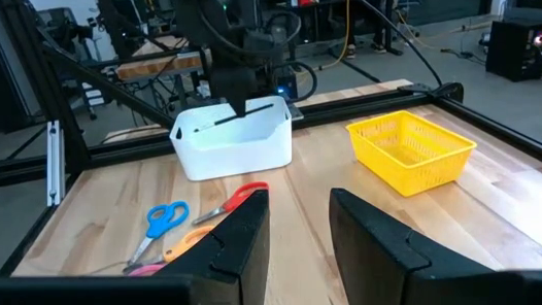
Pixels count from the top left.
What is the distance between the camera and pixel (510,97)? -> 273.5 centimetres.
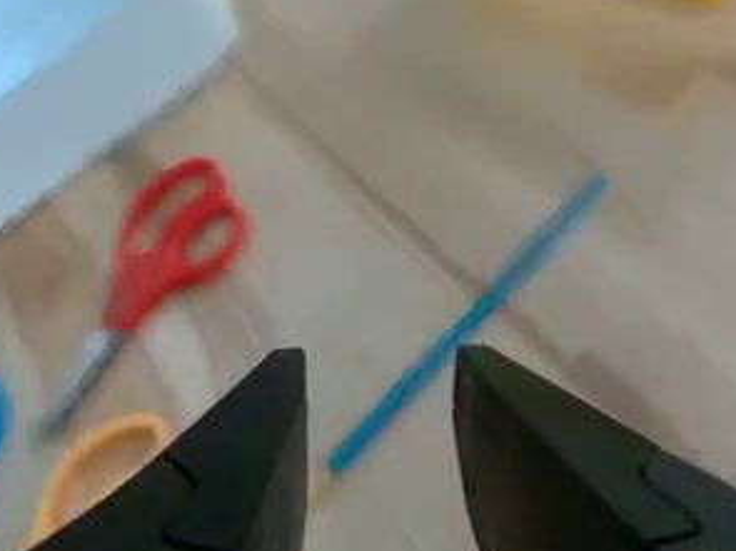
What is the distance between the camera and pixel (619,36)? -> 29.5 centimetres.
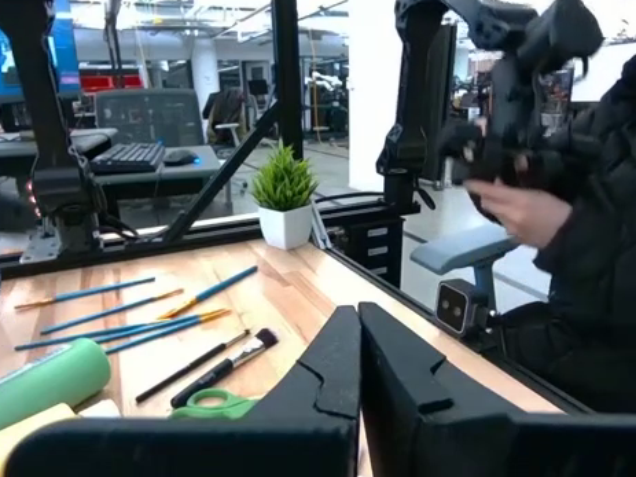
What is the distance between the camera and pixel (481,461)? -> 4.2 centimetres.
